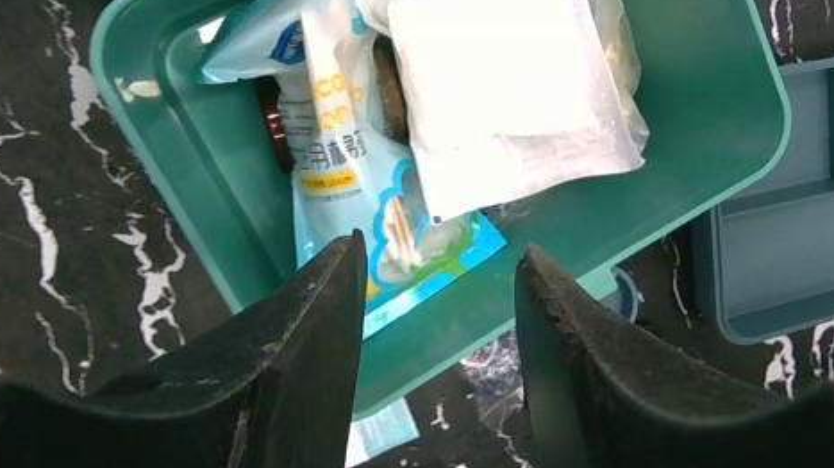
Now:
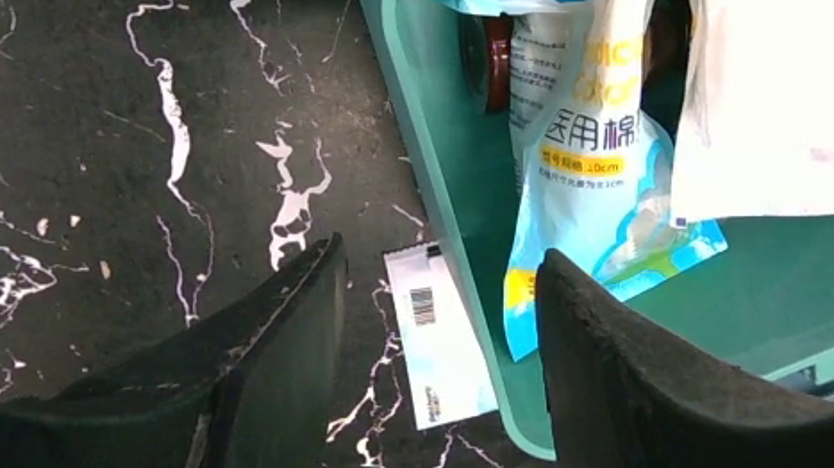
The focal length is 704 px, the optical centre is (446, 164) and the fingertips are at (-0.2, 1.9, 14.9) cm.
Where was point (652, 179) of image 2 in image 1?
[401, 189]
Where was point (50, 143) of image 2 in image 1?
out of view
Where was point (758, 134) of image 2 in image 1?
[464, 134]
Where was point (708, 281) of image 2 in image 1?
[488, 271]
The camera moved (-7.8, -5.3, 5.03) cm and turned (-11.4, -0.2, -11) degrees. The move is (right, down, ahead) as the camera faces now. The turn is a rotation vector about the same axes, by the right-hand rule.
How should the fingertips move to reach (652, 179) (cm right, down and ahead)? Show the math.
Match in image 1: (401, 189)
Lens distortion: small
With the camera's turn undone = (401, 189) rotated by (11.4, 0.2, 11) degrees = (412, 40)
Shift in x = 412 - 652 = -240 px
Pixels from centre = 412 - 446 = -34 px
Depth = (focal length * move right - pixels from centre * move ahead) / shift = (704 * (-7.8) - (-34) * 5.03) / (-240) = (-5491.2 - (-171.02)) / (-240) = -5320.18 / (-240) = 22.2 cm
Right of the camera = (x - centre x) * depth / focal length = (652 - 446) * 22.2 / 704 = 6.5 cm
Down from the camera = (y - centre y) * depth / focal length = (179 - 164) * 22.2 / 704 = 0.5 cm
From the fingertips = (right, down, depth) - fingertips = (6.5, 0.5, 22.2) - (-0.2, 1.9, 14.9) = (6.7, -1.4, 7.3) cm
Between the fingers? no
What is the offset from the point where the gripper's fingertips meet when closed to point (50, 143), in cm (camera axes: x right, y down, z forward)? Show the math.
Match in image 1: out of view, so can't triangulate
Depth by eye ≈ 25.7 cm
Right of the camera = (x - centre x) * depth / focal length = (50 - 446) * 25.7 / 704 = -14.5 cm
Down from the camera = (y - centre y) * depth / focal length = (143 - 164) * 25.7 / 704 = -0.8 cm
From the fingertips = (right, down, depth) - fingertips = (-14.5, -0.8, 25.7) - (-0.2, 1.9, 14.9) = (-14.3, -2.7, 10.8) cm
Between the fingers? no
